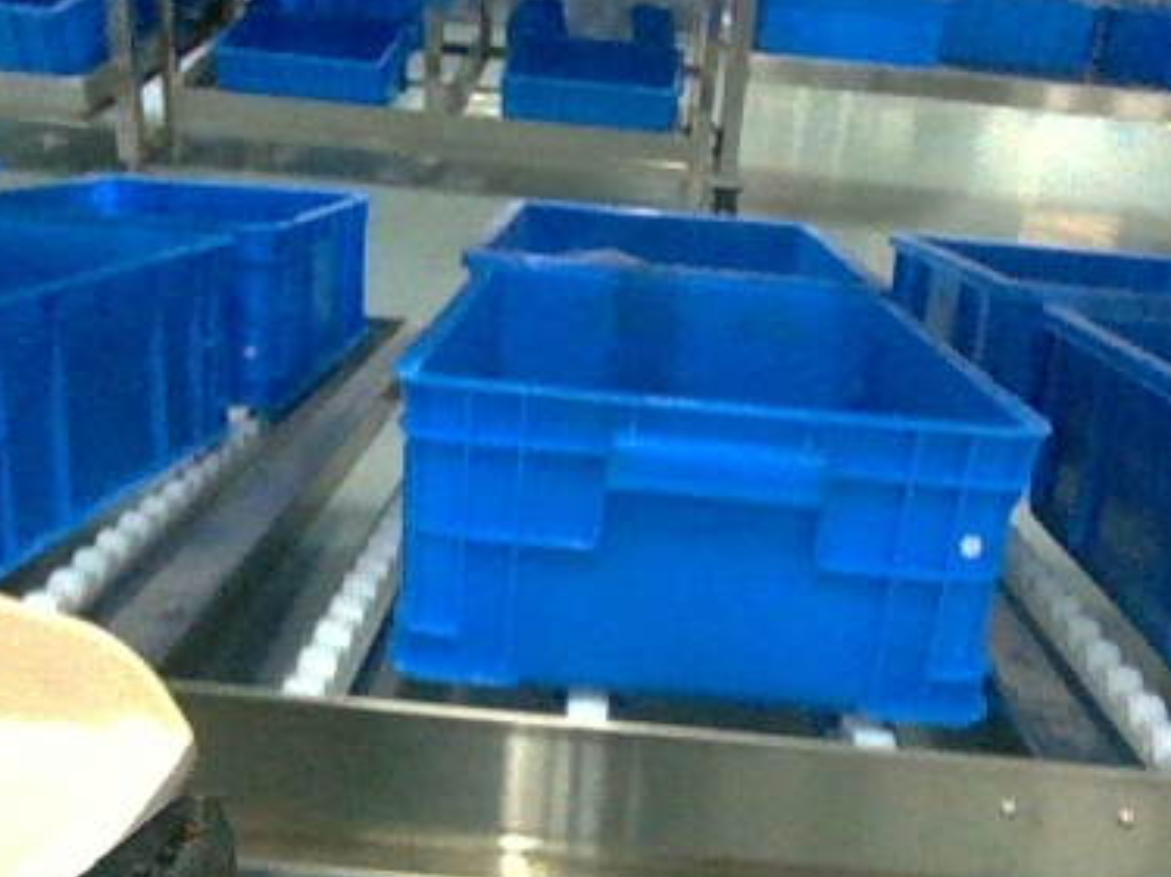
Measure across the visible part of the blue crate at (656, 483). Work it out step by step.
Real size ≈ 29.1 cm
Edge pixels: (408, 463), (1009, 513)
Apparent size = √((1009 − 408)² + (513 − 463)²) = 603 px
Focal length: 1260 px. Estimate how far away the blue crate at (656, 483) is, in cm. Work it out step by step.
Depth = focal length × real size / apparent size = 1260 × 29.1 / 603 = 60.8 cm
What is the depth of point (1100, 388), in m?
0.891
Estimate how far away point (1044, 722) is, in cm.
62.3
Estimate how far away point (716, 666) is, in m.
0.643
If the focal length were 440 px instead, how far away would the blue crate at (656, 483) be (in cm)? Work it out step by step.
Depth = focal length × real size / apparent size = 440 × 29.1 / 603 = 21.2 cm
